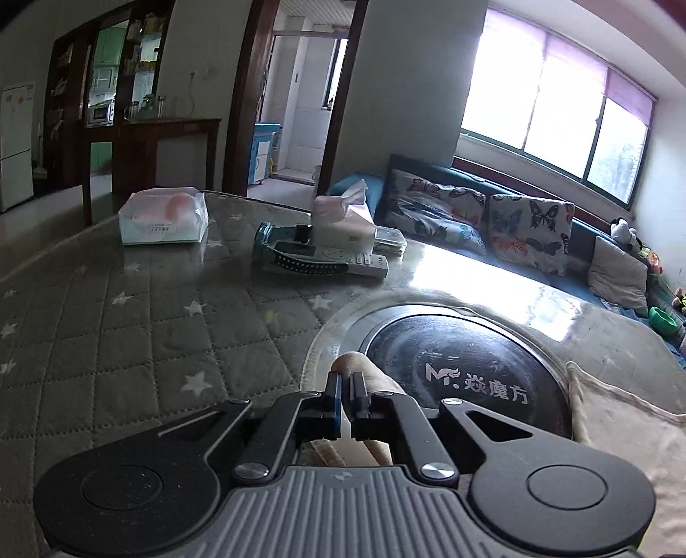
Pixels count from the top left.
The surface at x=311, y=119 is farther from the camera than the surface at x=482, y=171 by 1.63 m.
Of the surface at x=168, y=340 and the surface at x=193, y=147, the one nearer the lens is the surface at x=168, y=340.
From the viewpoint of this photo, the surface at x=288, y=275 is 0.39 m away.
